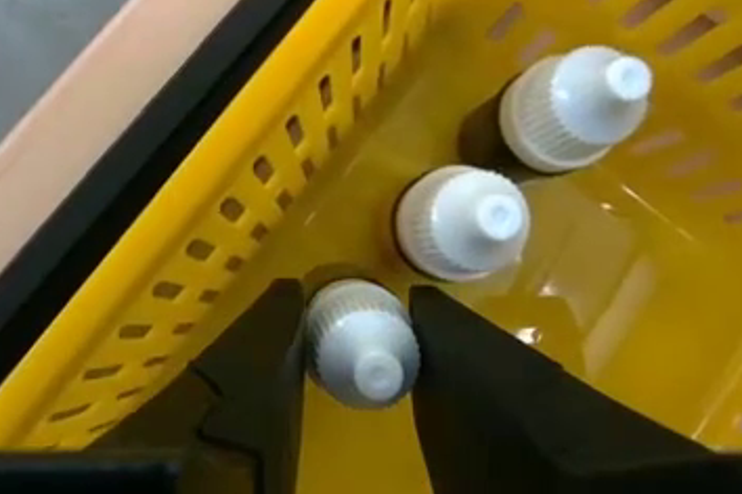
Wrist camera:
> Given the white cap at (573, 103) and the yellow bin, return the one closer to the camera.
the white cap
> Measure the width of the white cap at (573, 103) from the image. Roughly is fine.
15 millimeters
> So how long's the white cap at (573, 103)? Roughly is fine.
22 millimeters
